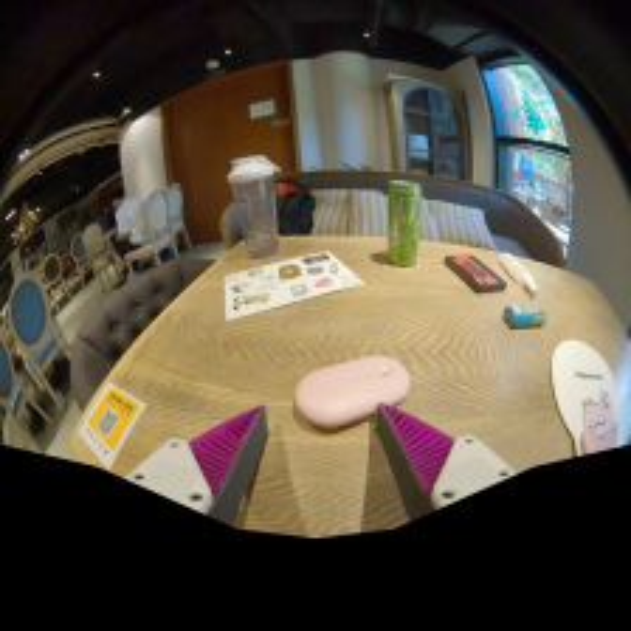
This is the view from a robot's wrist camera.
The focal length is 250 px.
> What's the z-distance of point x=435, y=376 from the camera? Roughly is fine. Spell it out.
twenty-three centimetres
> Which has more distance from the camera: point x=359, y=488 or point x=297, y=330?
point x=297, y=330
> Point x=404, y=454 and point x=342, y=207: how much farther off is the second one? Roughly is fine. Spell it out.
one hundred thirteen centimetres
> Please determine how far apart point x=240, y=314 and point x=342, y=207 are. Roughly is fine. Spell it out.
one hundred eight centimetres
> I'm trying to figure out if point x=240, y=314 or point x=274, y=452 is closer to the camera. Which?
point x=274, y=452
> Can you measure point x=297, y=330 to point x=359, y=488? Roughly is fine. Spell it out.
twenty centimetres
